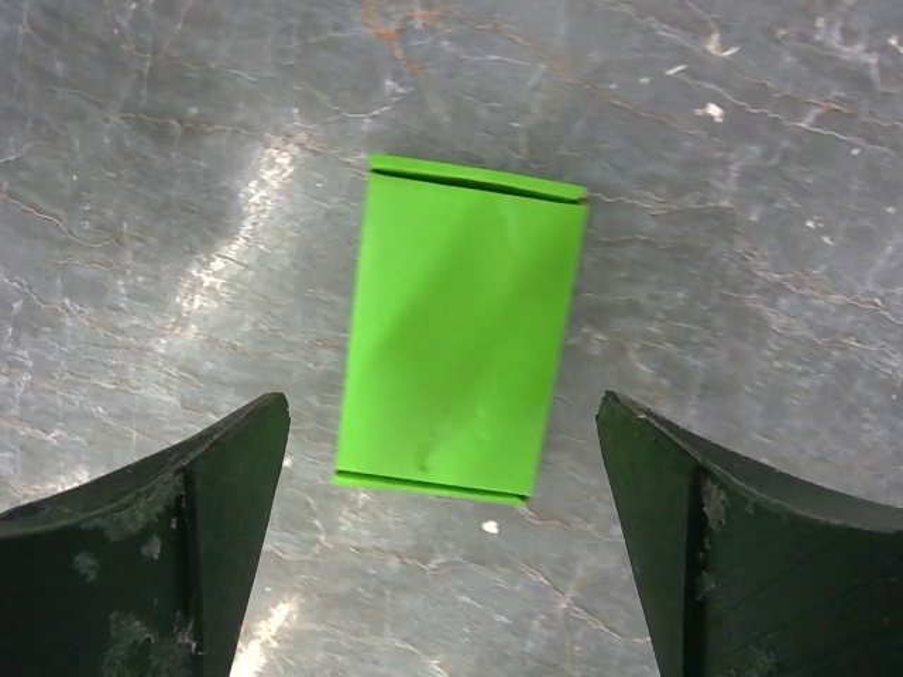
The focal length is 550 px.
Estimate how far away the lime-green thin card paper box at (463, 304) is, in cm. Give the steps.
Actual size ≈ 12.8 cm
Endpoints: (440, 494), (481, 169)
Size in pixels = √((481 − 440)² + (494 − 169)²) = 328 px
Distance from the camera = focal length × actual size ÷ size in pixels = 550 × 12.8 ÷ 328 = 21.5 cm
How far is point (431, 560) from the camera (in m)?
0.26
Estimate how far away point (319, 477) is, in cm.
24.8
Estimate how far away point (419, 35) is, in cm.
21.0
